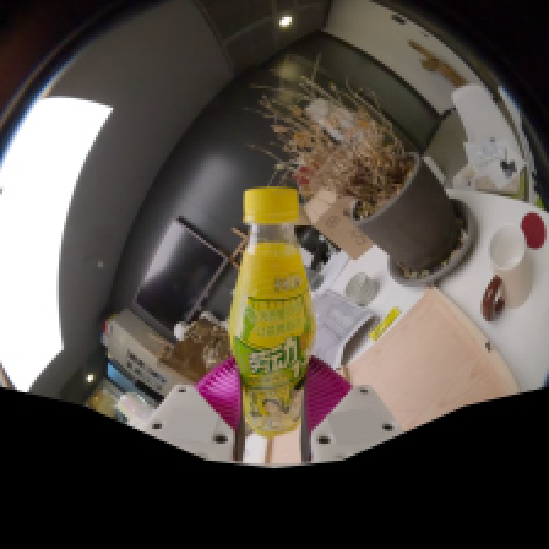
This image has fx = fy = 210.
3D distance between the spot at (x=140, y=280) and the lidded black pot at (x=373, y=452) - Can't see any lidded black pot.
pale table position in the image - (x=430, y=356)
